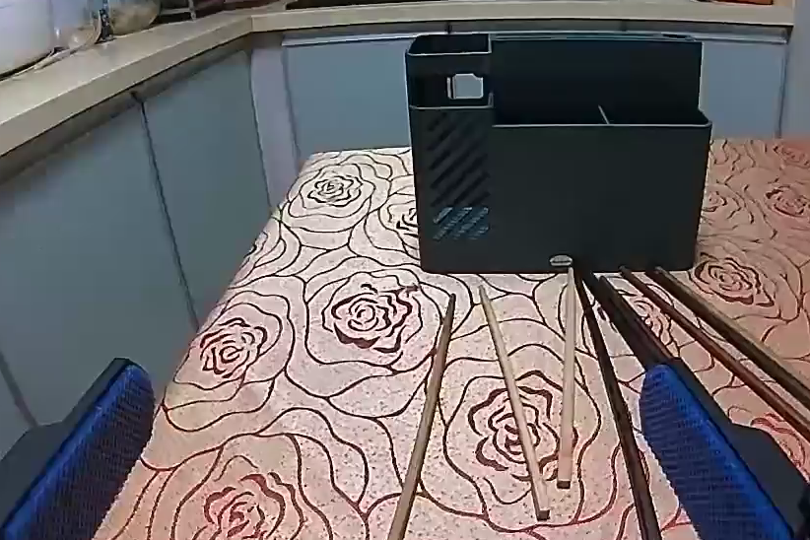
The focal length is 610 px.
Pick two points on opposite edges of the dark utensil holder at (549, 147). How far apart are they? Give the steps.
True span ≈ 15.6 cm
Opposite edges: (558, 34), (558, 254)
Span in the image = 254 − 34 = 220 px
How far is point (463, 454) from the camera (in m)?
0.282
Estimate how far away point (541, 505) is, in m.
0.244
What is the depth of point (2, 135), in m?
0.590
